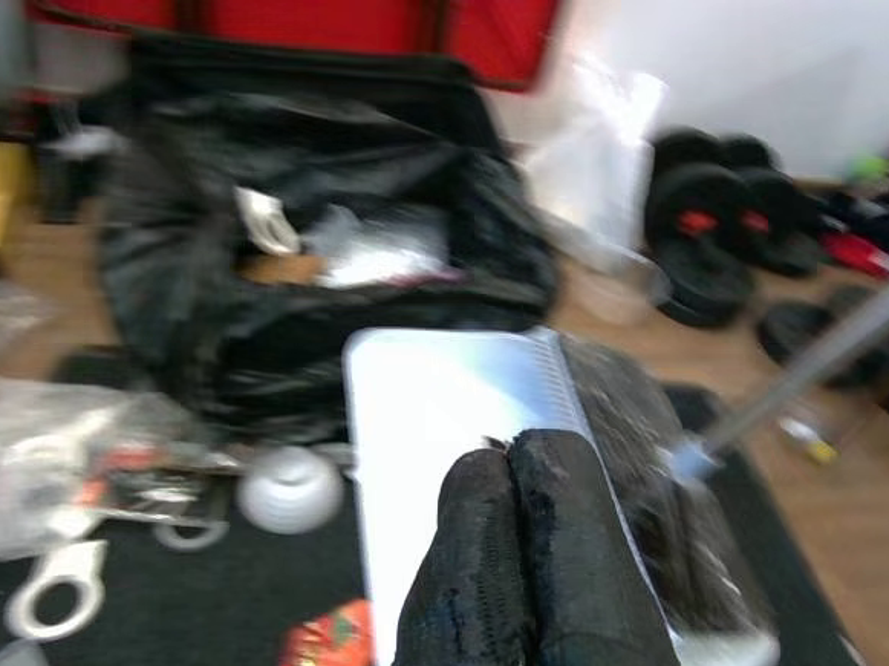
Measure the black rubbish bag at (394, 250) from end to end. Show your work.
Physical size ≈ 48.0 cm
Endpoints: (103, 229), (555, 263)
Apparent size = √((555 − 103)² + (263 − 229)²) = 453 px
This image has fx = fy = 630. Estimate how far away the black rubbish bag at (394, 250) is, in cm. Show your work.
Distance from the camera = focal length × physical size / apparent size = 630 × 48.0 / 453 = 66.8 cm
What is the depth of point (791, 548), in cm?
82.4
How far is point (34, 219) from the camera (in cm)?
92.1
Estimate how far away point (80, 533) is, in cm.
59.8
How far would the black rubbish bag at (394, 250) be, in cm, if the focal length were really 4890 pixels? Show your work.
Distance from the camera = focal length × physical size / apparent size = 4890 × 48.0 / 453 = 518.1 cm
